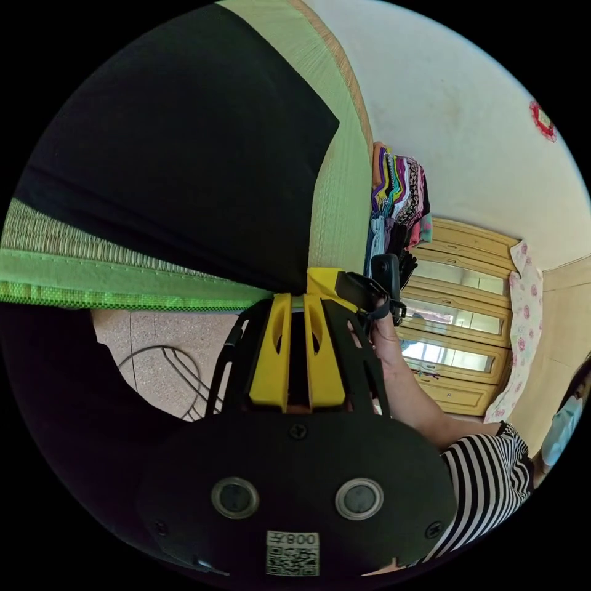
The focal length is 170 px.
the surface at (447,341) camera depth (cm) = 130
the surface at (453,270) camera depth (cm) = 127
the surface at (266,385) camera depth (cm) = 7
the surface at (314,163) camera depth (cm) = 21
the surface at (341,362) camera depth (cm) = 8
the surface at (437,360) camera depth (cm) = 134
